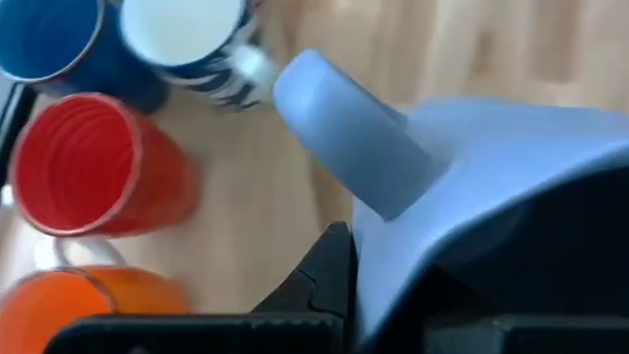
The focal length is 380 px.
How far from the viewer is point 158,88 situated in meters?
0.330

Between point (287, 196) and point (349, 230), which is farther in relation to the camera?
point (287, 196)

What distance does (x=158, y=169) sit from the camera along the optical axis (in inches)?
9.47

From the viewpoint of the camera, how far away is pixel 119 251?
1.064 feet

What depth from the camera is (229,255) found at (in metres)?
0.308

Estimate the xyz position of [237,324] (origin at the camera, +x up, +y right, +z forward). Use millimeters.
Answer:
(-14, -7, 35)

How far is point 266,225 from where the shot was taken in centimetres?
30.8

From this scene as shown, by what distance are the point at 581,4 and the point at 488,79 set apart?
0.119 meters

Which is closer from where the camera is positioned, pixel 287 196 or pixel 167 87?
pixel 287 196

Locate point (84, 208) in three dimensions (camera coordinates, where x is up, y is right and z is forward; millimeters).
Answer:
(-21, -149, 247)

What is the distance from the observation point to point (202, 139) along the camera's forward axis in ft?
1.096

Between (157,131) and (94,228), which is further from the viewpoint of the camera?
(157,131)

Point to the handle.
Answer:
(342, 138)

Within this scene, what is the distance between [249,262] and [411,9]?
0.957 ft

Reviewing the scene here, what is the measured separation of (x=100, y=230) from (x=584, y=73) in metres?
0.412

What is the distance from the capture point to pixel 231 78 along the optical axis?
0.826 feet

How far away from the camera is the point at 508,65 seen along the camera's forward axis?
13.70 inches

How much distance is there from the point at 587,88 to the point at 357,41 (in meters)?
0.220
